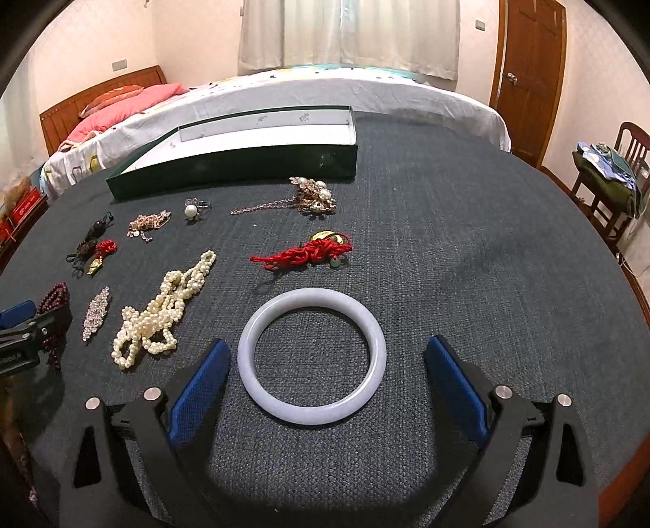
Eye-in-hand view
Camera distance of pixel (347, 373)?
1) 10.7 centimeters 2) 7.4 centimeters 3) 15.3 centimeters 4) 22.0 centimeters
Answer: 1) 10.7 centimeters
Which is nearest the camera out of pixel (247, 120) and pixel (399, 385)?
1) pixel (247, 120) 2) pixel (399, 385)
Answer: 2) pixel (399, 385)
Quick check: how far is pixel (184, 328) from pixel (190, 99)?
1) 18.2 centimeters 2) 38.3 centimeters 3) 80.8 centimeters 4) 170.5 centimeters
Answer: 3) 80.8 centimeters
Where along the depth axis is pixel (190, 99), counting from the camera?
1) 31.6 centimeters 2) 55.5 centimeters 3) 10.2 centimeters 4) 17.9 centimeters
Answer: 2) 55.5 centimeters
